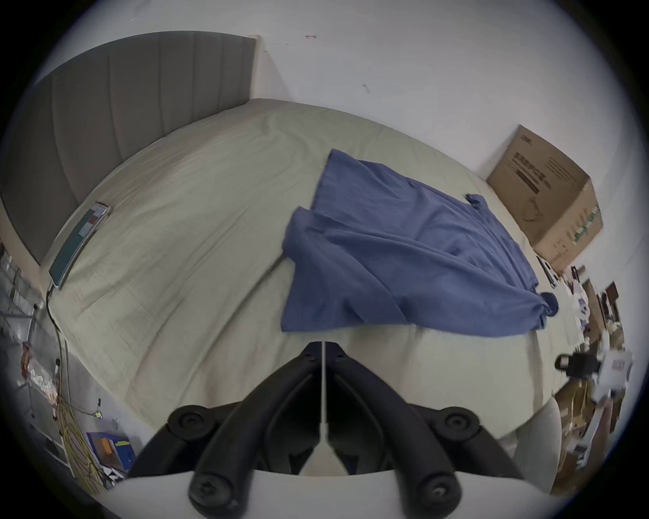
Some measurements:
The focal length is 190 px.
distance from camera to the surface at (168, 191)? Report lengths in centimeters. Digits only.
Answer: 22.8
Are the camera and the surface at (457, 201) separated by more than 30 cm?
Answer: Yes.
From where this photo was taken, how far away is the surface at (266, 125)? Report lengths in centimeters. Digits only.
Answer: 45.3
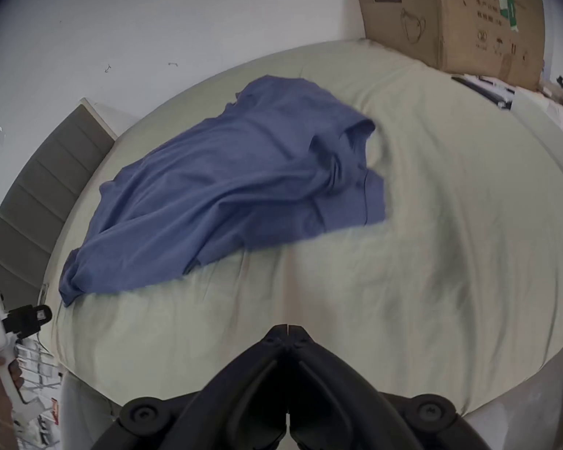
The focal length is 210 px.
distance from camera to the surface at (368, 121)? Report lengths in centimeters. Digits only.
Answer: 23.2
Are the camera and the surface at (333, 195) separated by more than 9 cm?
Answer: Yes.
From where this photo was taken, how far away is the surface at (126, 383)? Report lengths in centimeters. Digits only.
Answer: 16.2
